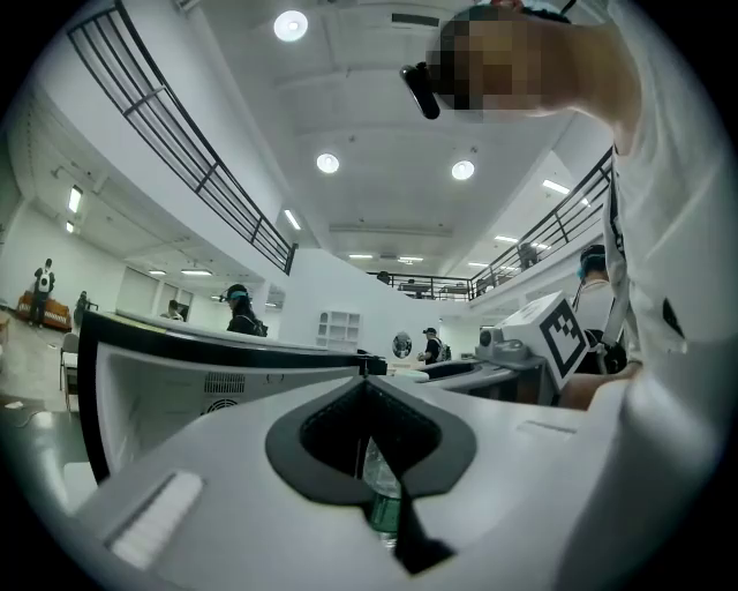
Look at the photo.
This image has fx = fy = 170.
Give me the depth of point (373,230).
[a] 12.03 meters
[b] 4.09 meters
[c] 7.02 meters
[c]
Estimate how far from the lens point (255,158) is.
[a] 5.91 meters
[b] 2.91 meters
[b]
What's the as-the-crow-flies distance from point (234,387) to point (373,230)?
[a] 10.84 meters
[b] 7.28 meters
[b]
